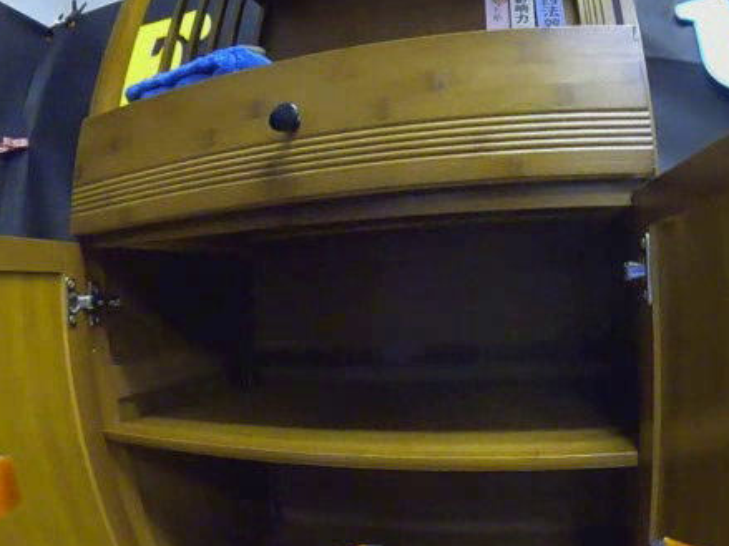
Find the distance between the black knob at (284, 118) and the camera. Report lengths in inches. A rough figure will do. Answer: Approx. 17 in.
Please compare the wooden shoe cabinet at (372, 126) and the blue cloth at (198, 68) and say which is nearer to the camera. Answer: The wooden shoe cabinet.
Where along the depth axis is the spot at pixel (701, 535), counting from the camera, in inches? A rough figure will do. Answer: Approx. 9 in.
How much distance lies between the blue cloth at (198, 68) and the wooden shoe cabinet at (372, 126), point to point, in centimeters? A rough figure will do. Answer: Approx. 26 cm.
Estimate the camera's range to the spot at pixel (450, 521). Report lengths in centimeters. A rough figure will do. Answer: Approx. 76 cm.
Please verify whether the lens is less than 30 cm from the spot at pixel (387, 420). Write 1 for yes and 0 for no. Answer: 0
